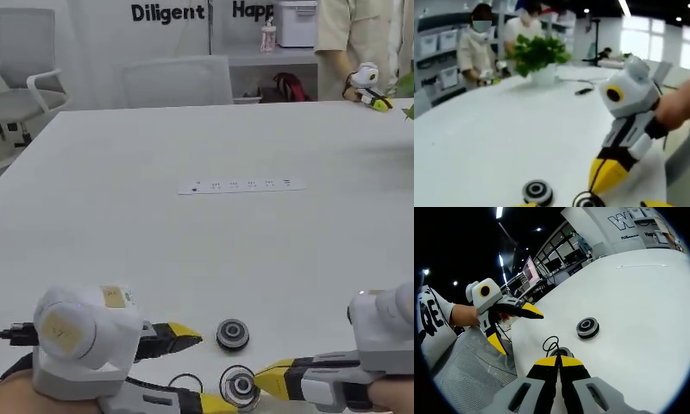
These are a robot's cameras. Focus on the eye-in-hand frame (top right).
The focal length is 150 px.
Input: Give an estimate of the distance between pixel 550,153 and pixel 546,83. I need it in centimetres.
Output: 61.7
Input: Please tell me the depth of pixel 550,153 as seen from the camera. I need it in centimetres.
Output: 29.2
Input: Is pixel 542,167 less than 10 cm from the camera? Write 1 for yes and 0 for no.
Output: 0
